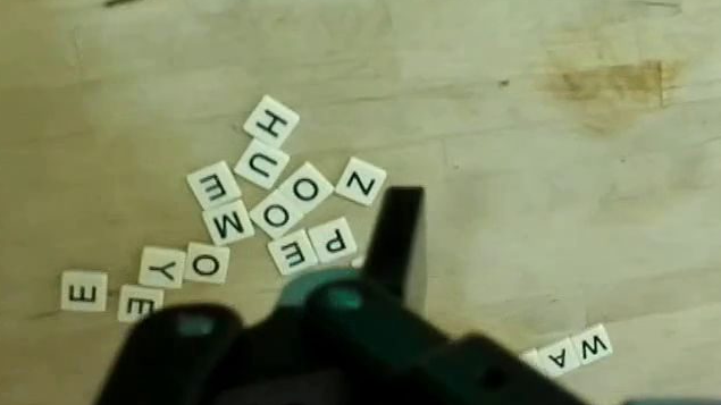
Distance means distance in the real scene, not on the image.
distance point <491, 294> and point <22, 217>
Roughly 21.9 centimetres.

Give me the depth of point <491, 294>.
Roughly 42.3 centimetres.

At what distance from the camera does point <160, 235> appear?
Roughly 40.2 centimetres.

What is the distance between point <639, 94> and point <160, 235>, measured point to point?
Roughly 23.4 centimetres.

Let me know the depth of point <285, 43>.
Roughly 37.1 centimetres.

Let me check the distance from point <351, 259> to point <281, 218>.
Roughly 3.9 centimetres.

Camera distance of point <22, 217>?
Roughly 39.6 centimetres.

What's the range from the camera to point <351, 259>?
Roughly 40.9 centimetres.

